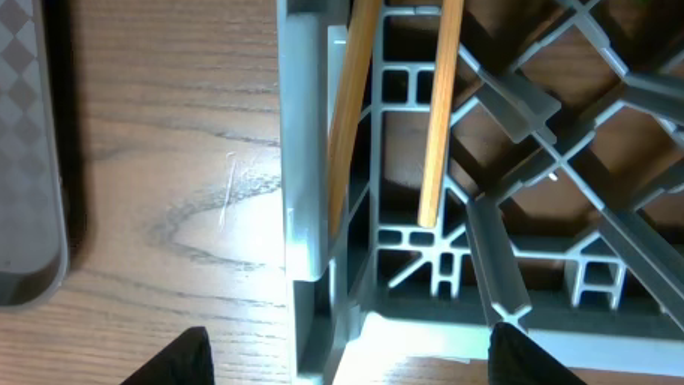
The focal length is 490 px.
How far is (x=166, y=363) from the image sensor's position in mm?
82

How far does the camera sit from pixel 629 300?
0.683 ft

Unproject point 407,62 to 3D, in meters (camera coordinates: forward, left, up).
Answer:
(0.185, -0.025, 0.050)

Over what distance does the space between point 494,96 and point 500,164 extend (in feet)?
0.165

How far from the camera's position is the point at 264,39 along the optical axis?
0.680 feet

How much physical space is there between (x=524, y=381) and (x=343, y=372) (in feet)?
0.629

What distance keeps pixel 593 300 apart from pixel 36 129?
27.2cm

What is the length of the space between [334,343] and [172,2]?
15.7 cm

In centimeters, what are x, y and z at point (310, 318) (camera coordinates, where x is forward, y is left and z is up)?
(14.3, 0.9, -3.7)

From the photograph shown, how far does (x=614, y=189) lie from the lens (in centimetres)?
20.3

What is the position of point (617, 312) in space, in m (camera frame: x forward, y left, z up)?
(0.204, -0.118, -0.051)

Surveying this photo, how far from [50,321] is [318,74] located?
25.3 cm

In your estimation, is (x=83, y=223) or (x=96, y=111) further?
(x=83, y=223)

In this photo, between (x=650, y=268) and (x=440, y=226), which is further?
(x=440, y=226)

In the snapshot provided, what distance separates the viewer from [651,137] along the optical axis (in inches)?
7.65

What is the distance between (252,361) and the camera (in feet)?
0.869

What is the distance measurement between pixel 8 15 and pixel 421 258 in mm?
215

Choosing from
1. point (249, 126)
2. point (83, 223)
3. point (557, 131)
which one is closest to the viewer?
point (557, 131)

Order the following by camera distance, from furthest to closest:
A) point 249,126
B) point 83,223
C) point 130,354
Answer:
point 130,354 > point 83,223 > point 249,126

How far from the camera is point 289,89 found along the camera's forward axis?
0.111 metres

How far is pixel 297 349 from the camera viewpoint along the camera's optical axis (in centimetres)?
13.5

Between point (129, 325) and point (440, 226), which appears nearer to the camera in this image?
point (440, 226)

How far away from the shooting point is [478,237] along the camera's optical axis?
0.171 metres
